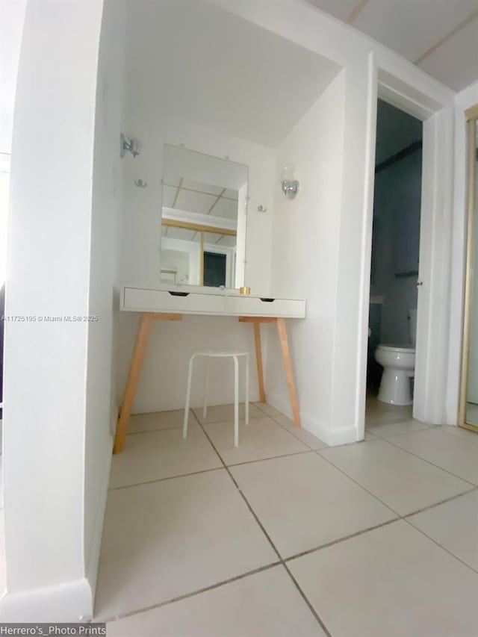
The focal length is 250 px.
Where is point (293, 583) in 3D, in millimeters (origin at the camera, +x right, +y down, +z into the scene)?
(125, 613, 583)

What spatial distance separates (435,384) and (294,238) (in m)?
1.29

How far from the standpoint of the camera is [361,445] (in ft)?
4.19

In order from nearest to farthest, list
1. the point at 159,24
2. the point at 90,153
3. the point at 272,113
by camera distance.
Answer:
the point at 90,153 < the point at 159,24 < the point at 272,113

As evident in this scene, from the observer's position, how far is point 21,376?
1.53 ft

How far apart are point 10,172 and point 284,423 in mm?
1537

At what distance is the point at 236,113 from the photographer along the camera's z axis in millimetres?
1554

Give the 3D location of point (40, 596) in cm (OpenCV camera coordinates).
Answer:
(-38, 53, 48)

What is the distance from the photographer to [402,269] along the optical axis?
2.55 meters

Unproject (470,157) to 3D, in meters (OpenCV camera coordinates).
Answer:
(1.42, -0.99, 1.55)

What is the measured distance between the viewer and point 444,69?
1466 millimetres

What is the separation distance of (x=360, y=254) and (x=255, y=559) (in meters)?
1.30

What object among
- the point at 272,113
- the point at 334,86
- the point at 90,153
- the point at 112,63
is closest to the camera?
the point at 90,153

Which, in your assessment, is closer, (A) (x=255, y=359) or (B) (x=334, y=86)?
(B) (x=334, y=86)

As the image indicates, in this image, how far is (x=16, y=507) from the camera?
1.53 ft

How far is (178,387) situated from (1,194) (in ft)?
5.86

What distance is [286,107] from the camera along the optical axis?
1498mm

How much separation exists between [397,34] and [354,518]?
85.1 inches

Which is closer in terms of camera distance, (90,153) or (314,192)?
(90,153)

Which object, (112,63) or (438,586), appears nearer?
(438,586)

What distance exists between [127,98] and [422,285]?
6.88 feet

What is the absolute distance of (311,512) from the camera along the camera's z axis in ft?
2.64

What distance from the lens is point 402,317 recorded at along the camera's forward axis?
249 centimetres
